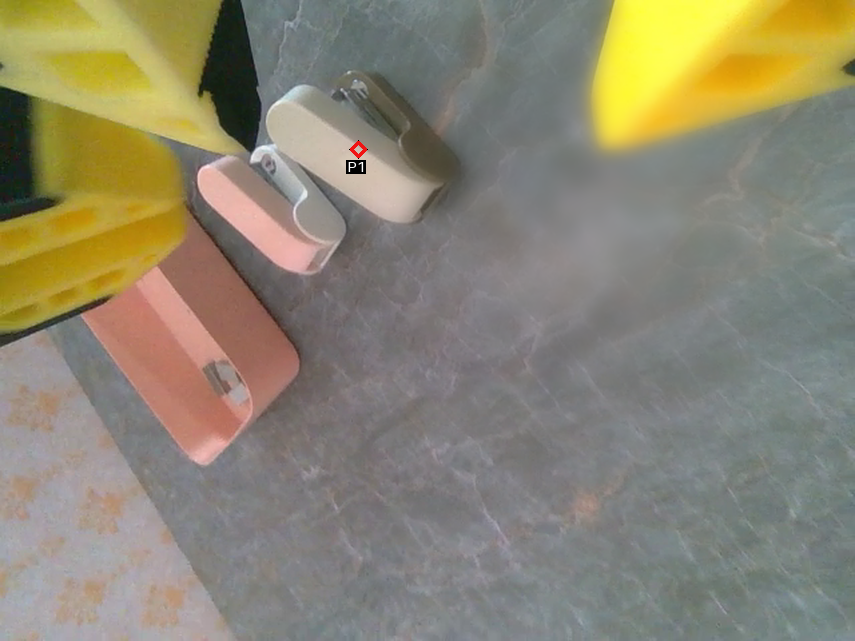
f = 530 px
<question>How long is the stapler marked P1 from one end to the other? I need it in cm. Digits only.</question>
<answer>6.3</answer>
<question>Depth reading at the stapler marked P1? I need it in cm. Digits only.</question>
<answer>18.5</answer>
